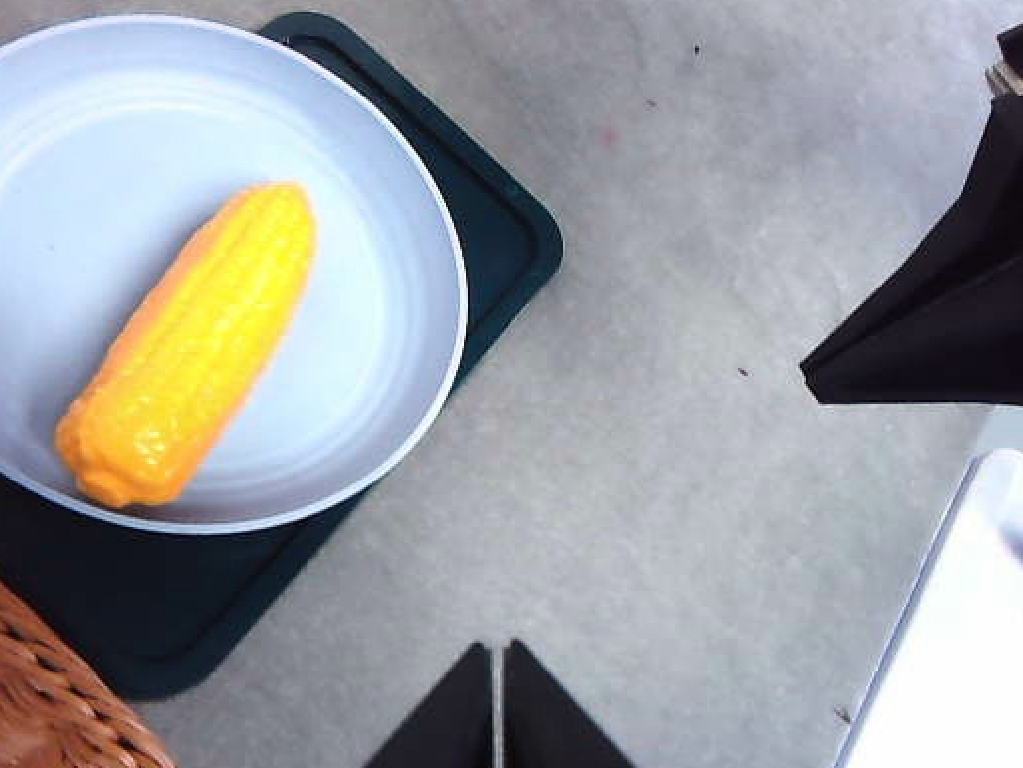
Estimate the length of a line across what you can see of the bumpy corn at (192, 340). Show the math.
Real size ≈ 4.6 cm
Edges: (141, 305), (253, 381)
Size in pixels = √((253 - 141)² + (381 - 305)²) = 135 px
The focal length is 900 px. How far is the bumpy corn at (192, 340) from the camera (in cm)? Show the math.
Distance from the camera = focal length · real size / size in pixels = 900 · 4.6 / 135 = 30.7 cm
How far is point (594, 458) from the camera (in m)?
0.401
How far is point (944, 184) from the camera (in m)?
0.540
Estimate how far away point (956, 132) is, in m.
0.559
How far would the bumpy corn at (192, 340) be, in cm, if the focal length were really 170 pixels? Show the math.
Distance from the camera = focal length · real size / size in pixels = 170 · 4.6 / 135 = 5.8 cm
